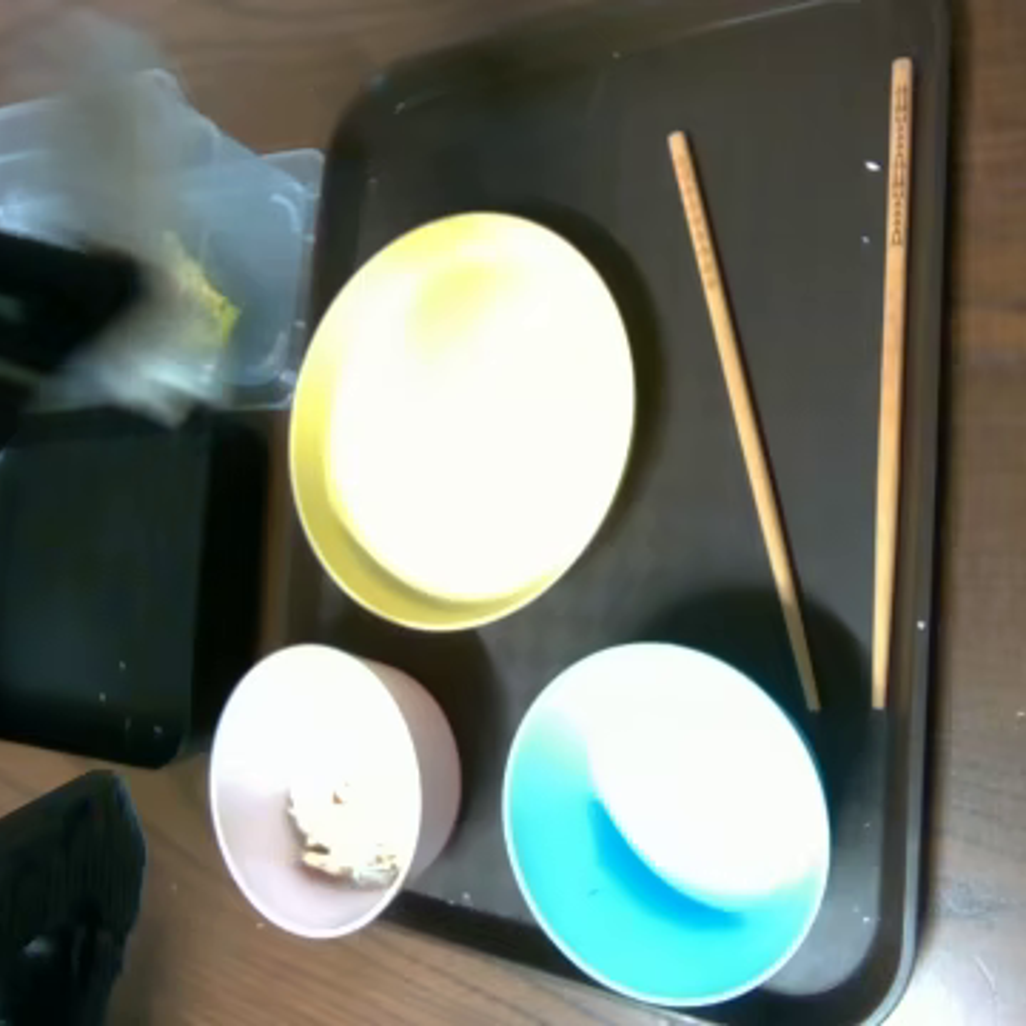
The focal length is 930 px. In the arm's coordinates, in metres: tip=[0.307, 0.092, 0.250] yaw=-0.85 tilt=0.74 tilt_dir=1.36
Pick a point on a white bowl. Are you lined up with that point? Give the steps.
White bowl: pixel (332, 716)
Going straight down, the gripper lands at: (938, 707)
Gap right in the image ≈ -0.256 m
Gap up in the image ≈ -0.012 m
Image right, in the arm's axes = (cos(yaw), sin(yaw)) = (cos(-0.85), sin(-0.85)) = (0.660, -0.751)
Image up, in the arm's axes = (-sin(yaw), cos(yaw)) = (0.751, 0.660)
Move = gap right * image right + gap up * image up = -0.256 * (0.660, -0.751) + (-0.012) * (0.751, 0.660) = (-0.178, 0.184) m
New position = tip + move = (0.307, 0.092) + (-0.178, 0.184) = (0.129, 0.276) m
Distance to move = sqrt((-0.178)^2 + 0.184^2) = 0.256 m
Lined up (within 0.02 m)? 0.256 >= 0.02, so no
